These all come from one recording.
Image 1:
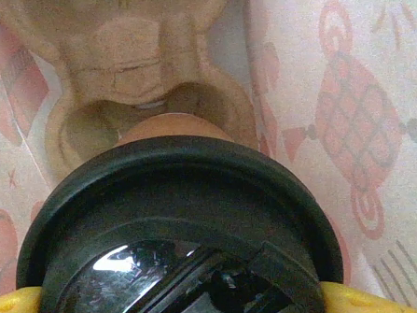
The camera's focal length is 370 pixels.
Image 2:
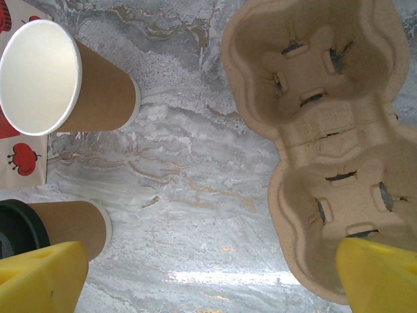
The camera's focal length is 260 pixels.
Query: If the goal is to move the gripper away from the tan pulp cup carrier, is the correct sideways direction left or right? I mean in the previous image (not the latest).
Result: right
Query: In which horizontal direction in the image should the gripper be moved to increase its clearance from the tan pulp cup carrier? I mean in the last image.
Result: left
